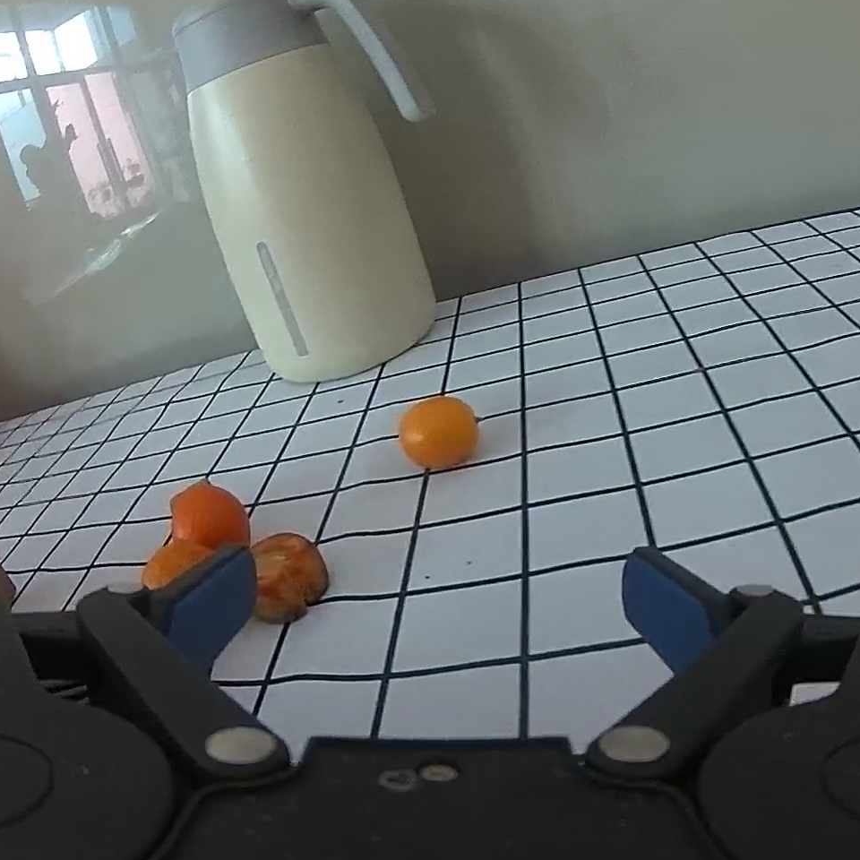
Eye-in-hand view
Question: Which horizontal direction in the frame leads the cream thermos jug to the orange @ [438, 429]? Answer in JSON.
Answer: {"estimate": "right"}

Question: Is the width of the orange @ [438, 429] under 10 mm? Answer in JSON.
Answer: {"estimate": false}

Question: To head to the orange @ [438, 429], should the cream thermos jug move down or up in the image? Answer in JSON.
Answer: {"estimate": "down"}

